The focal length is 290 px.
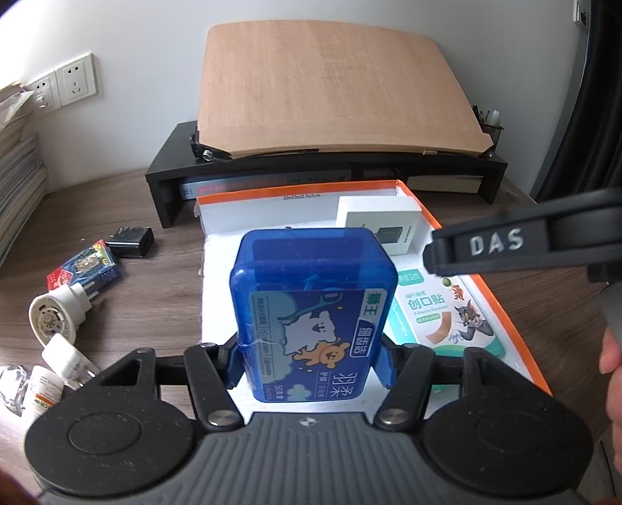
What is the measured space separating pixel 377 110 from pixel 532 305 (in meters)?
0.297

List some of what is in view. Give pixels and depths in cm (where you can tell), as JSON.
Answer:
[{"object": "small card pack", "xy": [84, 267], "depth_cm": 24.4}, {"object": "black adapter", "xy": [132, 241], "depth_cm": 27.3}, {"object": "blue plastic floss box", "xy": [313, 306], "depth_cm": 9.6}, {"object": "orange-rimmed white tray", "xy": [485, 284]}]

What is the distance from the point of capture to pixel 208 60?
305 millimetres

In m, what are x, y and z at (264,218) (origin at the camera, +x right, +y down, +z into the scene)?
(-0.049, -0.050, 0.310)

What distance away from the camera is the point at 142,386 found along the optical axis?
0.067 m

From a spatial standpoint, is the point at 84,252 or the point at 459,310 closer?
the point at 459,310

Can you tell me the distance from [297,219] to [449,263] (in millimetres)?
233

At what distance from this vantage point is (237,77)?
0.303m

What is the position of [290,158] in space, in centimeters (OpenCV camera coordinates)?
(-2.0, -11.3, 29.3)

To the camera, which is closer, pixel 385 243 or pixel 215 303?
pixel 215 303

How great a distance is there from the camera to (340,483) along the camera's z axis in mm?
41

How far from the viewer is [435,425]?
0.054 meters

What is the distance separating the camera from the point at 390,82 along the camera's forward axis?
0.333 meters

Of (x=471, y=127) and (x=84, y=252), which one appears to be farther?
(x=471, y=127)

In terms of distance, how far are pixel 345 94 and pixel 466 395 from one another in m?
0.355

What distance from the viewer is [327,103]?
0.310 m

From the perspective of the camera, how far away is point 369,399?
7.19 inches

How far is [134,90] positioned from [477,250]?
1.759ft
